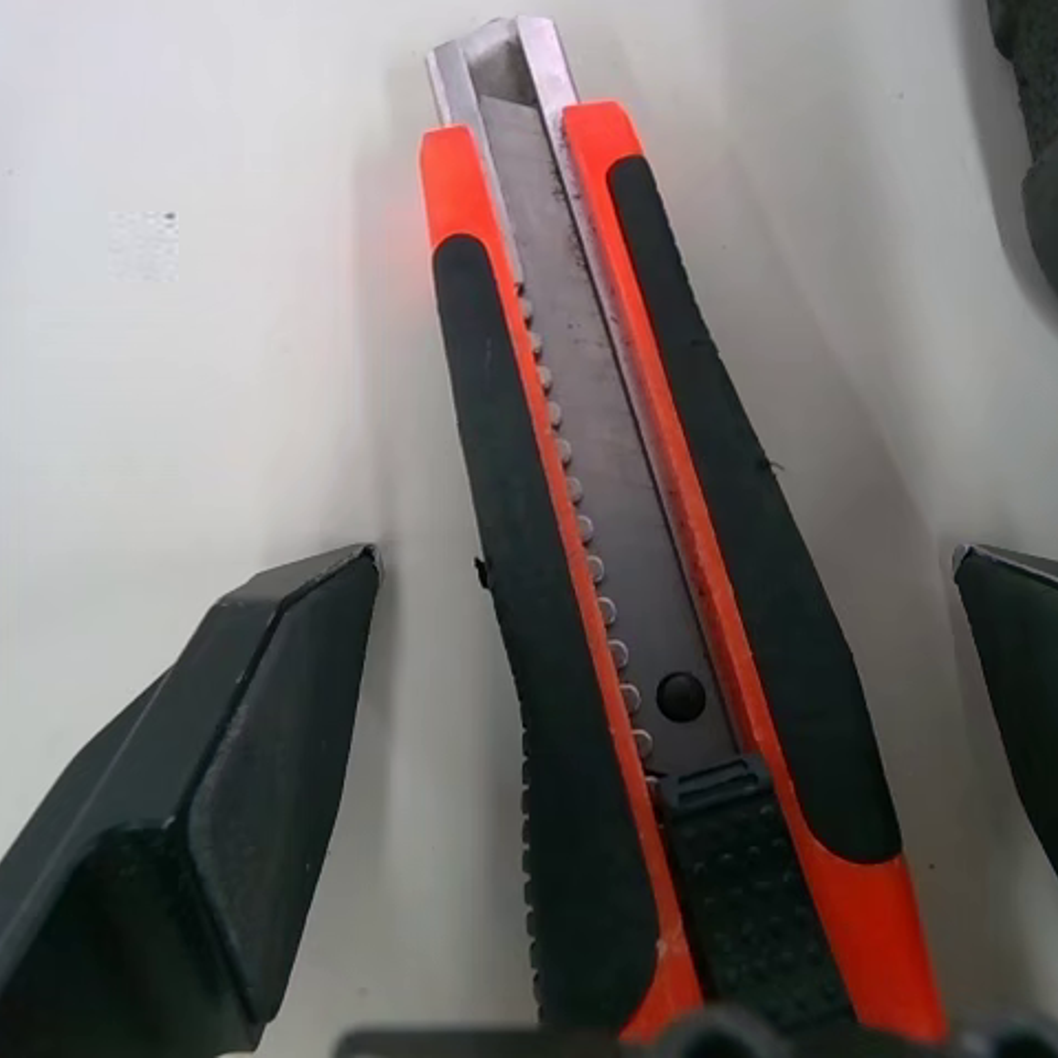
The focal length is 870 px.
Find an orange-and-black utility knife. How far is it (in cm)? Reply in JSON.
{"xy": [713, 836], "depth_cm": 7.6}
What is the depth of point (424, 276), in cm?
11.0
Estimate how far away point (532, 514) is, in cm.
9.0
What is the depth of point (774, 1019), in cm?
7.1
